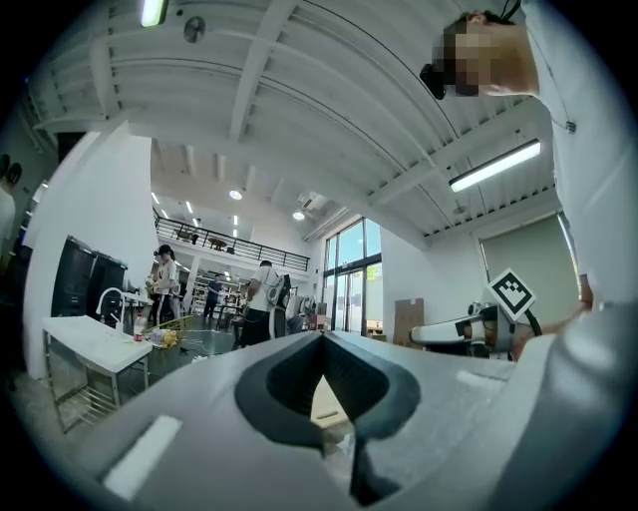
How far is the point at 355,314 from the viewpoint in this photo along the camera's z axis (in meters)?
4.707

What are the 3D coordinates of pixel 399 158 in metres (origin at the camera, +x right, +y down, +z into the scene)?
(0.865, -1.107, 1.401)

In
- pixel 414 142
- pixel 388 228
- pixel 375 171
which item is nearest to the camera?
pixel 414 142

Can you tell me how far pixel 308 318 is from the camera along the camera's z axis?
18.345 ft

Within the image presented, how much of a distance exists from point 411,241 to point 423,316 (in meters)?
1.497

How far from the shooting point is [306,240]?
7.793 m

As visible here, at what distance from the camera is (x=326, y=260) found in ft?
22.326

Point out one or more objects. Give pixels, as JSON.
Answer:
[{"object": "sink stand", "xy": [90, 343]}]

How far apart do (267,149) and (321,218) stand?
545.7cm

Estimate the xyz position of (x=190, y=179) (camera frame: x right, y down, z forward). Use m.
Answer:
(-6.009, -3.580, 5.164)

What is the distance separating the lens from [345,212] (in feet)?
17.843

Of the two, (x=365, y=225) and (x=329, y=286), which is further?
(x=329, y=286)

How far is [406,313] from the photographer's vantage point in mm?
2786

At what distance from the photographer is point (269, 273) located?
71.24 inches

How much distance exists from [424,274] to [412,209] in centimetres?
153.8

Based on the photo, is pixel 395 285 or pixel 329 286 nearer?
pixel 395 285

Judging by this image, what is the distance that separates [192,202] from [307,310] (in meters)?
6.940

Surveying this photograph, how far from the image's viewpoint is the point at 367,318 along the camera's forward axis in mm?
4227
